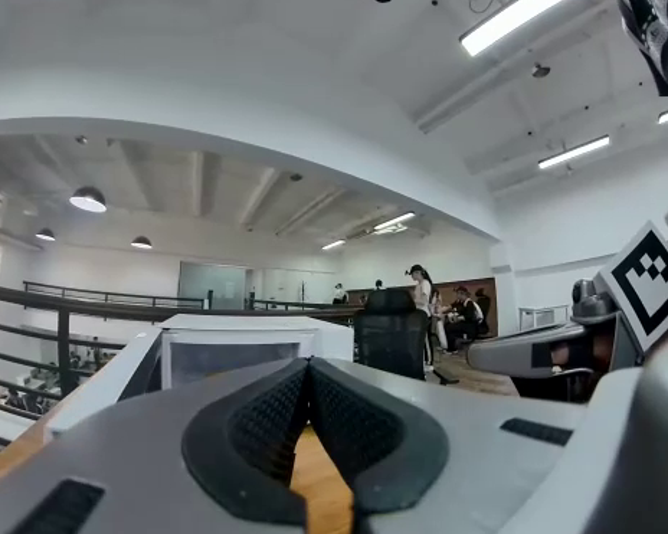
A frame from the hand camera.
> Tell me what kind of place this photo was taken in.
It was taken indoors, in a large, white-walled workspace with a railed upper level.
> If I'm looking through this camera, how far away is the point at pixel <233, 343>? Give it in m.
0.40
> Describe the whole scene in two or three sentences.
A gripper with dark, textured fingers is in the foreground, with a white box-like object just beyond it. Behind that are a black office chair, several people and dark railings in a large white room. Lights hang from or are mounted on the ceiling, and part of a black-and-white square marker shows at the right.
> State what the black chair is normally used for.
Sitting on, usually at a desk.
